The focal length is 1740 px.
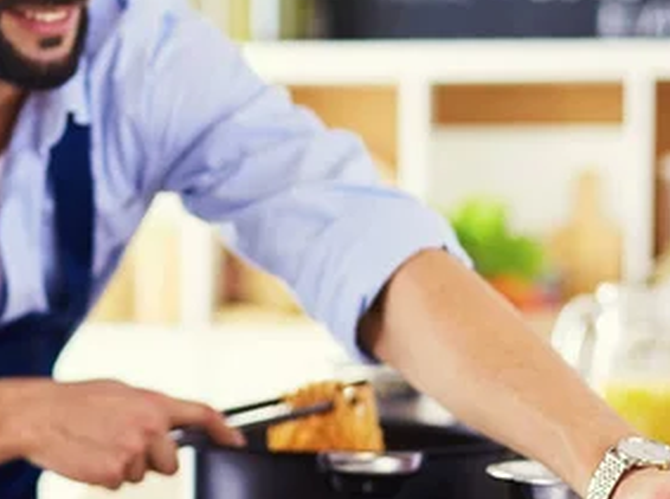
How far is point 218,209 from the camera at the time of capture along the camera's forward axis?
2.03 m

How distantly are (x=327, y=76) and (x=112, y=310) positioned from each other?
803 mm

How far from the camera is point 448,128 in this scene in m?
4.34

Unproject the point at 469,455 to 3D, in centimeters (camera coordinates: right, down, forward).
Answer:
(13, 20, 171)

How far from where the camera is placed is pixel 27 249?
1.94m

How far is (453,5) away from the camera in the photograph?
436 centimetres

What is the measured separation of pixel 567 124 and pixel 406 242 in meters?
2.60

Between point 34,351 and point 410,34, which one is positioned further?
point 410,34

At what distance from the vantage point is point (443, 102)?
14.3ft

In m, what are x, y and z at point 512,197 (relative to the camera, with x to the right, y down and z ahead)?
(0.44, -0.13, 4.35)

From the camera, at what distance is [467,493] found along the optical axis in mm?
1706

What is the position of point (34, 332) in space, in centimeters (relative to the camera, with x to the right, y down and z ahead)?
(-34, 9, 198)

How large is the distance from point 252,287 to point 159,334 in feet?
0.93

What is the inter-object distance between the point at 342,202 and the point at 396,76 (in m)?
2.30

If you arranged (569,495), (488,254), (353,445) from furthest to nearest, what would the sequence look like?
(488,254), (353,445), (569,495)

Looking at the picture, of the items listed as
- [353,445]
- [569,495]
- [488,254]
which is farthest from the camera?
[488,254]

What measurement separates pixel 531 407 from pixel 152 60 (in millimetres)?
685

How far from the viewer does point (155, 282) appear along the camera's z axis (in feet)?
14.1

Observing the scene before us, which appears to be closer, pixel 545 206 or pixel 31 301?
pixel 31 301

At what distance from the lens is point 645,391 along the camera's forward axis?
2.14m

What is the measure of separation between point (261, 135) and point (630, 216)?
7.33ft

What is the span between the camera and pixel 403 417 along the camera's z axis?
2.27m

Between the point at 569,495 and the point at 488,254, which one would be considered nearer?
the point at 569,495
